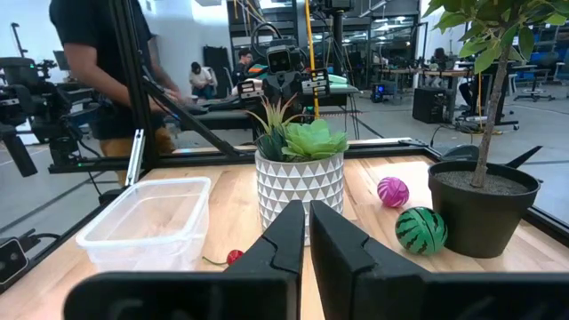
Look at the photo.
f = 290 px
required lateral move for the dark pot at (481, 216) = Right.
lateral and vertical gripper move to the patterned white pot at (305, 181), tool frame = Right: 1.8 cm and down: 10.6 cm.
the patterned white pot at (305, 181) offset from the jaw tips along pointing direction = 25.9 cm.
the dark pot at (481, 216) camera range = 34.5 cm.
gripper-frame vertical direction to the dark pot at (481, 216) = Down.
